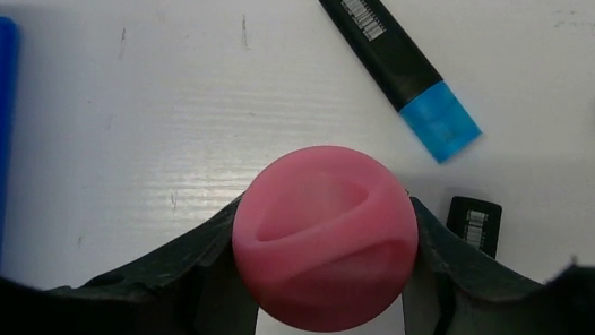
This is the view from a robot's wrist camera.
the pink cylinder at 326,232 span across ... 4 cm
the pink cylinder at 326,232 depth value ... 10 cm
